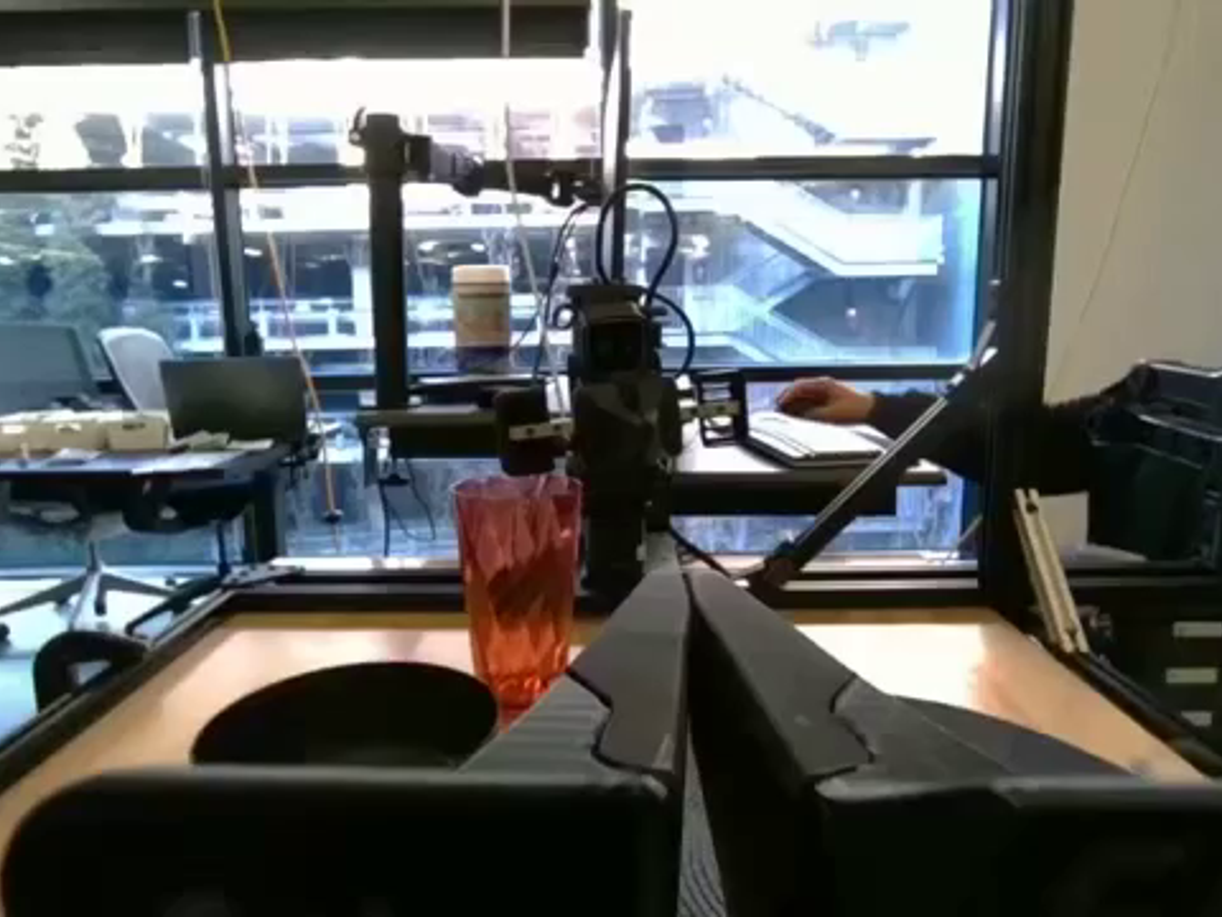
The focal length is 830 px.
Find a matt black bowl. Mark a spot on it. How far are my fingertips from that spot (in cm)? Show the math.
Where the fingertips would meet: pixel (674, 610), depth ≈ 11.0 cm
Matt black bowl: pixel (378, 714), depth ≈ 50.8 cm
Forward = object depth - fingertip depth = 50.8 - 11.0 = 39.8 cm
Right of the fingertips ≈ -14.6 cm
Down from the fingertips ≈ 13.4 cm
Distance = sqrt(forward^2 + right^2 + down^2) = sqrt(39.8^2 + (-14.6)^2 + 13.4^2) = 44.5 cm
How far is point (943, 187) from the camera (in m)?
3.234
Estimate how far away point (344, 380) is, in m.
3.287
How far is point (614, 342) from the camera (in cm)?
61.1
